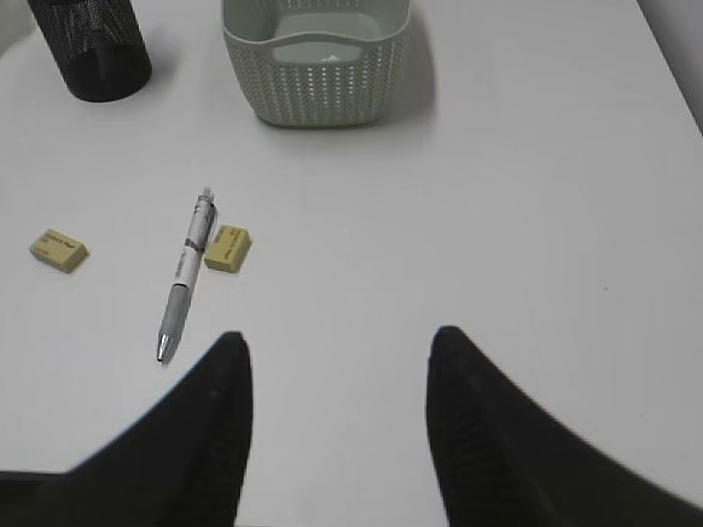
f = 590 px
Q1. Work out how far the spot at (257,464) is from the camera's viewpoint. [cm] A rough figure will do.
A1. roughly 33cm

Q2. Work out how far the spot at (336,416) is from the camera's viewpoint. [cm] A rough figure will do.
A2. roughly 35cm

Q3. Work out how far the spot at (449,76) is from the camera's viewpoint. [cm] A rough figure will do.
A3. roughly 53cm

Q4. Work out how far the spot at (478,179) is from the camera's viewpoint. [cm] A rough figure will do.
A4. roughly 46cm

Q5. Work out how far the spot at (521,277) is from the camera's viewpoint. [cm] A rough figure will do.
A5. roughly 40cm

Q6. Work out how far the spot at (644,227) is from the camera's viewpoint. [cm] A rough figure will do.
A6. roughly 43cm

